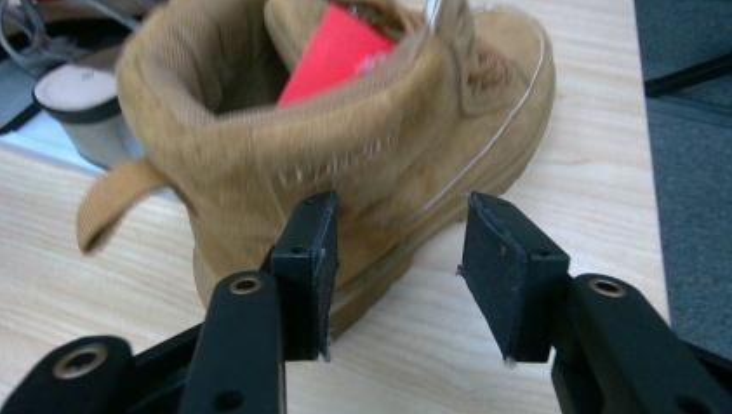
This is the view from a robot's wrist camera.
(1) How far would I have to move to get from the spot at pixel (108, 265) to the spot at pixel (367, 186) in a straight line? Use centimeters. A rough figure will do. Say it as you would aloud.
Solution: eighteen centimetres
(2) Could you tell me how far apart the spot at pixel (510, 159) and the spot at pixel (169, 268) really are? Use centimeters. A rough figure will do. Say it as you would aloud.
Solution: twenty-one centimetres
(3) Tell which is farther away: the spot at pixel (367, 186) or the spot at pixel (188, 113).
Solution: the spot at pixel (367, 186)
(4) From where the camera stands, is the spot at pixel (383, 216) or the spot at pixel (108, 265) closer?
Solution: the spot at pixel (383, 216)
